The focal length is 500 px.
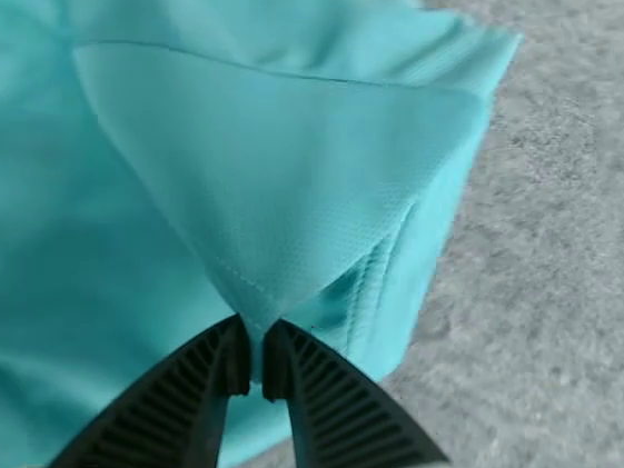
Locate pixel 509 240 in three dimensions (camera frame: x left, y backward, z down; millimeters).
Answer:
(-77, -193, 3)

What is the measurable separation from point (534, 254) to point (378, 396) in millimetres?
122

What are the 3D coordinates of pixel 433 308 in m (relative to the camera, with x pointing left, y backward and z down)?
(-0.045, -0.186, 0.028)

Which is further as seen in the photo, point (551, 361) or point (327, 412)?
point (551, 361)

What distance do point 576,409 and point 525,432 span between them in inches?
0.87

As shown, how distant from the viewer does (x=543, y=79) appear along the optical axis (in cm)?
20.5

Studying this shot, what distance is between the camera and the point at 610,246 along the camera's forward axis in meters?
0.20

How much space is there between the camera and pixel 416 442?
0.09m

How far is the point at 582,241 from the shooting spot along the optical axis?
0.20 meters

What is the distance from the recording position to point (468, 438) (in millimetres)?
180

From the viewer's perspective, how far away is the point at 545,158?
7.86 inches

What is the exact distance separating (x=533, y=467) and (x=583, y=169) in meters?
0.12

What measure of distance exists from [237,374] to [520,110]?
0.510 feet

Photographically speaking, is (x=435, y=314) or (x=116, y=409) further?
(x=435, y=314)

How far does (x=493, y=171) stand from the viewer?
19.7 centimetres

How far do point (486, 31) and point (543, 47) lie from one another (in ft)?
0.09

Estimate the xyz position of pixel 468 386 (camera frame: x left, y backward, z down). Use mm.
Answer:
(-58, -183, 56)

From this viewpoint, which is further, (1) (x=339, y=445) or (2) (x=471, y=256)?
(2) (x=471, y=256)

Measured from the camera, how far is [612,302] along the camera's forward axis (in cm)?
19.3

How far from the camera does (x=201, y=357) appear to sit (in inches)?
4.33
